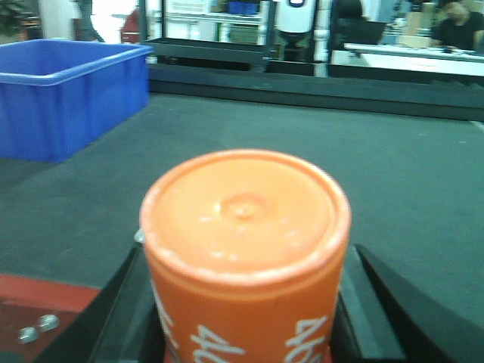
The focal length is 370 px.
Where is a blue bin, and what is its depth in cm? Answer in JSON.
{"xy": [68, 91], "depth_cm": 69.8}
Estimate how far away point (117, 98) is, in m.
0.887
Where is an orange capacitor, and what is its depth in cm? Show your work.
Position in the image: (246, 227)
Opposite edges: (146, 256), (343, 256)
Size in the image = 343 − 146 = 197 px
Physical size ≈ 4.0 cm
Depth = focal length × physical size ÷ size in the image = 370 × 4.0 ÷ 197 = 7.5 cm
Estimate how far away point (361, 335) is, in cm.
7.7
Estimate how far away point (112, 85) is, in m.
0.846
